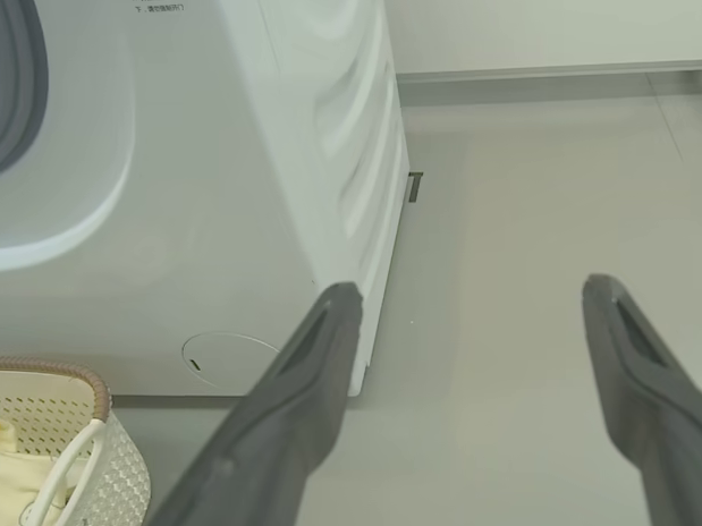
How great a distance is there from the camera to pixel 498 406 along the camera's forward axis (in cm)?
59.4

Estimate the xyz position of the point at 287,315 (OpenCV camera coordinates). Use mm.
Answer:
(-53, 47, 528)

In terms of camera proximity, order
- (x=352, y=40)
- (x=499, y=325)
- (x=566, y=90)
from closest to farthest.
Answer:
(x=352, y=40) < (x=499, y=325) < (x=566, y=90)

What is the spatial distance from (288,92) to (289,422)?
0.37 metres

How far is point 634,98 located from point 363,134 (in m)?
0.64

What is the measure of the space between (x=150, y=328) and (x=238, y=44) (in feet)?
1.03

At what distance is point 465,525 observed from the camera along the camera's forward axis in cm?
51.8

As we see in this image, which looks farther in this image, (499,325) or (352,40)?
(499,325)

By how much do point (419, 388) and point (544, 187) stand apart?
0.40 meters

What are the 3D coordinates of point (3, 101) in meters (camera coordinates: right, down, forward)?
(-0.237, -0.113, 0.436)

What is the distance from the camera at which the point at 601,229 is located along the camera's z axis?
2.440 feet

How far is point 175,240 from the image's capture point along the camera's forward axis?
0.48m

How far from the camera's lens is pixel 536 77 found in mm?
983

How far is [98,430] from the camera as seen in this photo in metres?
0.51

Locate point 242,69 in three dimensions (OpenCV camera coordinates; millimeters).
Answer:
(-66, -119, 362)

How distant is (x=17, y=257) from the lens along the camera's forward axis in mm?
547

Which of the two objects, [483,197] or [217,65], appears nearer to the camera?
[217,65]

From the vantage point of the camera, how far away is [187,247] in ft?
1.59

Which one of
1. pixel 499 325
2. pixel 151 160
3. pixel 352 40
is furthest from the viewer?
pixel 499 325

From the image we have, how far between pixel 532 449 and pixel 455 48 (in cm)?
70.9

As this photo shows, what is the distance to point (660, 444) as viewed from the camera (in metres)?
0.08

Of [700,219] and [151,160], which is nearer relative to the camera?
[151,160]

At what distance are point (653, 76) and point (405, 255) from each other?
670 millimetres
